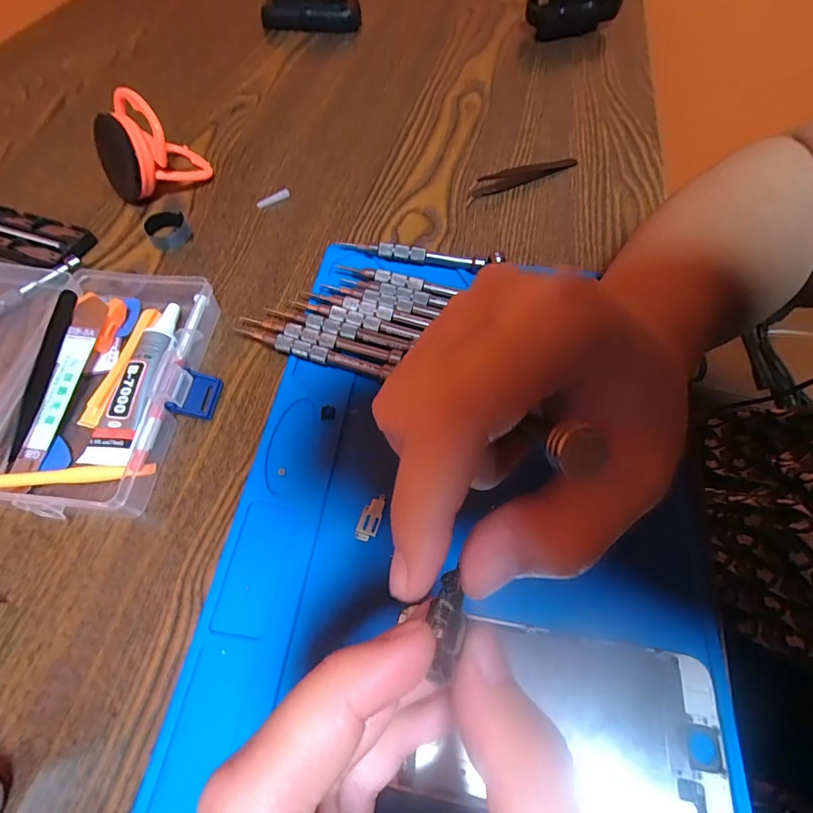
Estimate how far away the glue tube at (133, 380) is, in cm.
24.6
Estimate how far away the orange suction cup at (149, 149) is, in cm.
32.8
